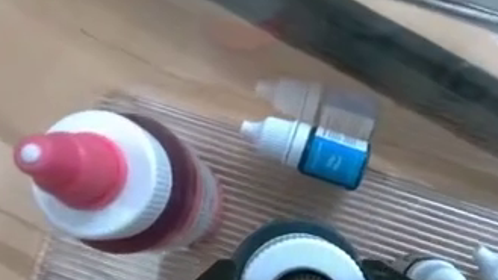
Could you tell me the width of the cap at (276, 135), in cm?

1.5 cm.

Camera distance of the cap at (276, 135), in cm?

18.2 cm.

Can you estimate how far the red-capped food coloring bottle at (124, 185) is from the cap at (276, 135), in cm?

9.4 cm.

